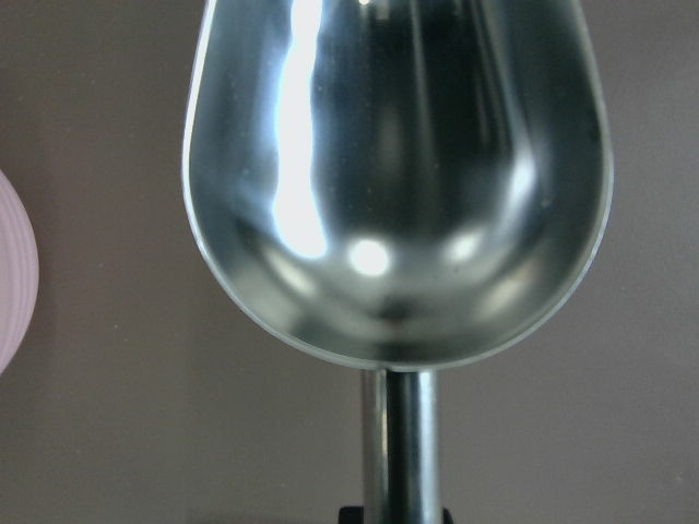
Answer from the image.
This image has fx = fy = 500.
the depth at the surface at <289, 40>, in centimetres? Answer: The camera is 13.7 cm from the surface at <289, 40>.
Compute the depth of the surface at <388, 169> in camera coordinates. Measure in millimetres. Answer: The surface at <388, 169> sits about 138 mm away.
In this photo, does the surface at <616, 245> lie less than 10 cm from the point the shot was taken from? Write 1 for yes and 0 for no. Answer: 0
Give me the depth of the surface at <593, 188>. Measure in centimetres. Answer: About 13.7 cm from the camera.
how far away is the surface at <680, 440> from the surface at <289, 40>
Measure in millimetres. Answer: Just about 350 mm.
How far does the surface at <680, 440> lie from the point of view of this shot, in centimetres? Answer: 32.9 cm or so.
